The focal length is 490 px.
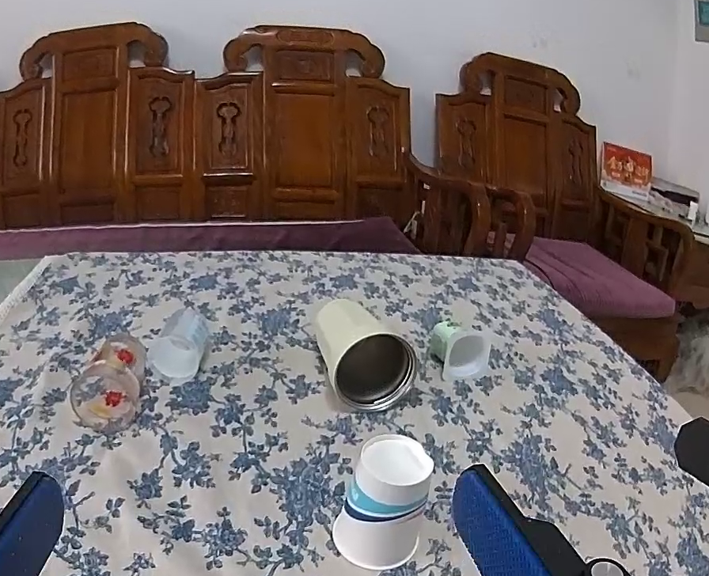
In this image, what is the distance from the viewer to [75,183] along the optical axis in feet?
4.488

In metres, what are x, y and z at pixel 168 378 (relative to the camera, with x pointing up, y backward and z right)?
(-0.101, -0.512, -0.207)

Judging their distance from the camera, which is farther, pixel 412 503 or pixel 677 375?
pixel 677 375

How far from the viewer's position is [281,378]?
1.779ft

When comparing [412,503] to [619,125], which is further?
[619,125]

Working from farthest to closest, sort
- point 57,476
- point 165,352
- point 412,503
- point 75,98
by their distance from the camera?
point 75,98 > point 165,352 > point 57,476 > point 412,503

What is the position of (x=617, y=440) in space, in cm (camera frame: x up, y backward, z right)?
(-16.7, -50.0, 32.2)

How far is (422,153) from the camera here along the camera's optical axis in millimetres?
1683

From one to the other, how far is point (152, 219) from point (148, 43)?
595 mm

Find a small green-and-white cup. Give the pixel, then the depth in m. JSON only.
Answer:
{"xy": [459, 349], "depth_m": 0.576}

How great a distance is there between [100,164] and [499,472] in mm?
1460

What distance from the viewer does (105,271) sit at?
77.7 centimetres

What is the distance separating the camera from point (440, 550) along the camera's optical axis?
345 millimetres

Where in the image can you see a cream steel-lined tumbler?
[368, 357]

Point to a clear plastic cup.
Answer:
(180,342)

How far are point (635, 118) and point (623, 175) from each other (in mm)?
284

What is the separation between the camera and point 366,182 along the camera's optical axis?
157.8 centimetres

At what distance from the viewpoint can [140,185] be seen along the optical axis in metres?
1.414

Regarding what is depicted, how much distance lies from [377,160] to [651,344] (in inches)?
41.50

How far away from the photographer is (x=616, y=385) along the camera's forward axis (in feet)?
2.023
